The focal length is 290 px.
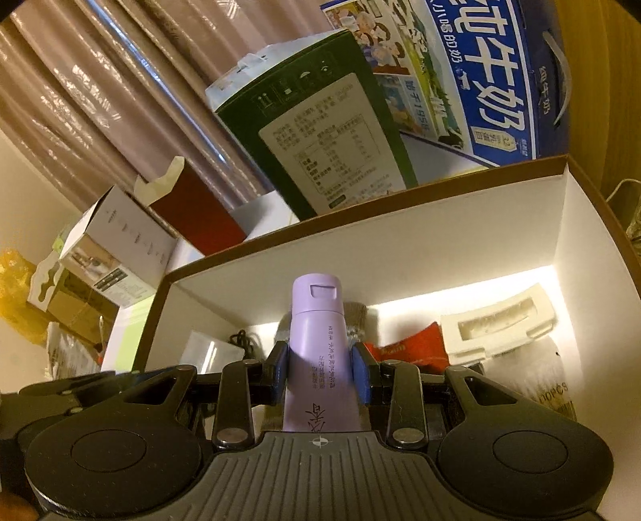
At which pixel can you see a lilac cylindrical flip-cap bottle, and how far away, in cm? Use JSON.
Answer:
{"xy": [317, 349], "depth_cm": 13.2}

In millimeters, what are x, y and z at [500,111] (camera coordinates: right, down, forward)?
(169, -155, 212)

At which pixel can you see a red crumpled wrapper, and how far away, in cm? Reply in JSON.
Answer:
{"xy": [413, 345], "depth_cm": 20.9}

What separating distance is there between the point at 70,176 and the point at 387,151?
1874 mm

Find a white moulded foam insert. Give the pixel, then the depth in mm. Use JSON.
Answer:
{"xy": [501, 325], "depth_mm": 182}

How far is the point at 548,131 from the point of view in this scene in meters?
0.194

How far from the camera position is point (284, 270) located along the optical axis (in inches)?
9.32

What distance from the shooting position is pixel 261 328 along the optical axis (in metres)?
0.322

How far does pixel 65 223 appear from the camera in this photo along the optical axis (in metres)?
1.345

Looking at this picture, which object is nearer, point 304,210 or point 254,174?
point 304,210

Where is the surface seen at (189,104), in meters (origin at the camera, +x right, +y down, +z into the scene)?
(-0.536, -0.706, 0.998)

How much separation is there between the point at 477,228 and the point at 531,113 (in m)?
0.131

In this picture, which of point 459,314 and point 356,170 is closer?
point 459,314

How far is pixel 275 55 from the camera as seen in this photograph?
0.736ft

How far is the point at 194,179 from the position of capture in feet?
1.172

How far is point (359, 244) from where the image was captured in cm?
20.4

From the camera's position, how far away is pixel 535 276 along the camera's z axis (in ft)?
0.675

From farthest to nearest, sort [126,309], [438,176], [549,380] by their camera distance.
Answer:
[126,309] → [438,176] → [549,380]

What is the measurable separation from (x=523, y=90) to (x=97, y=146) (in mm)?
1598

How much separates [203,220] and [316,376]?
32.8 centimetres
